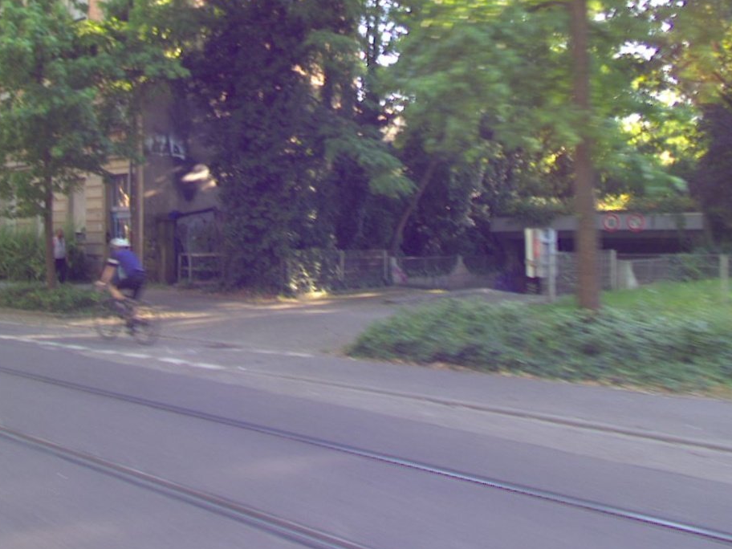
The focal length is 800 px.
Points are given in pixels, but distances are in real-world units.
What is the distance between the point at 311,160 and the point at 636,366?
12.5m

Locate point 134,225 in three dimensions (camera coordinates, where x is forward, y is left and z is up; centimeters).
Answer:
(2501, 746, 149)

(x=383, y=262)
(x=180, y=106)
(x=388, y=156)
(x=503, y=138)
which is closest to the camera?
(x=503, y=138)

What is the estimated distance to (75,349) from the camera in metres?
11.6

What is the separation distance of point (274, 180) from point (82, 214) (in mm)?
10029

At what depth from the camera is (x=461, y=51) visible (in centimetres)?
992

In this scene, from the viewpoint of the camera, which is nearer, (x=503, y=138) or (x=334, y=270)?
(x=503, y=138)

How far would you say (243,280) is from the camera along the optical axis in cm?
2214

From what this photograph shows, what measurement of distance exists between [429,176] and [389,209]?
5.20ft

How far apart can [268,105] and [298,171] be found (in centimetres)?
187

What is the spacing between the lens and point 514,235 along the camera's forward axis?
31.3 meters

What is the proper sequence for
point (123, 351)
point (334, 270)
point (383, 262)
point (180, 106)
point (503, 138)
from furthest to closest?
point (334, 270) > point (383, 262) > point (180, 106) > point (123, 351) > point (503, 138)

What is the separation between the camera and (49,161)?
16906mm

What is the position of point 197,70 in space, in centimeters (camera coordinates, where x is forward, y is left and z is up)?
(2065, 446, 527)

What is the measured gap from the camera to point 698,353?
9.58 m

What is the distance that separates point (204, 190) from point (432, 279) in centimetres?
829

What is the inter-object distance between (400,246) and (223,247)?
572 cm

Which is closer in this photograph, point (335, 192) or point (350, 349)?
point (350, 349)

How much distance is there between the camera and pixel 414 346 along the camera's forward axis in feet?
35.2

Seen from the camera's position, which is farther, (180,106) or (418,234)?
(418,234)

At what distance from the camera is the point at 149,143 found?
25.1 metres

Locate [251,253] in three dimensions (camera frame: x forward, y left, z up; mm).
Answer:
(21489, 3119, 548)

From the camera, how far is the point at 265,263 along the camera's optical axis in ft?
69.7
